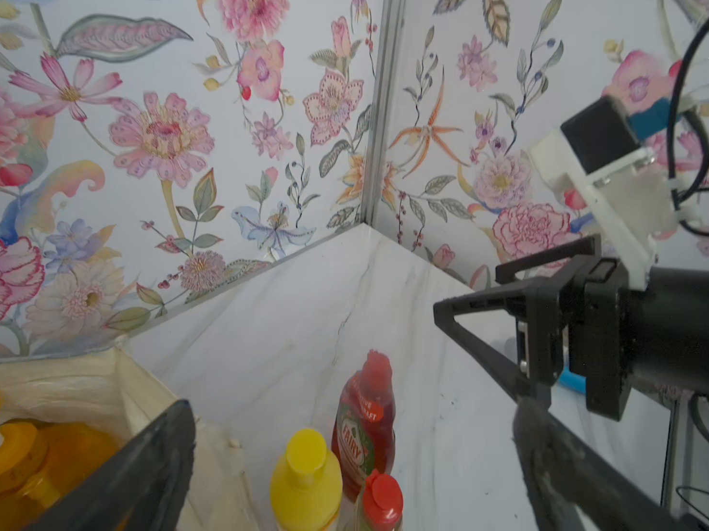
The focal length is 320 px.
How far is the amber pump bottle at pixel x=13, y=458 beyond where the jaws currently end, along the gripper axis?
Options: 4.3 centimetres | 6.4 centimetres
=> 6.4 centimetres
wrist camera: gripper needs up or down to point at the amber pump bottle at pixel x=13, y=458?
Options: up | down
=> down
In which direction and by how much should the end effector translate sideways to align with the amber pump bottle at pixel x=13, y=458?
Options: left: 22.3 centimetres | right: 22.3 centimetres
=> left: 22.3 centimetres
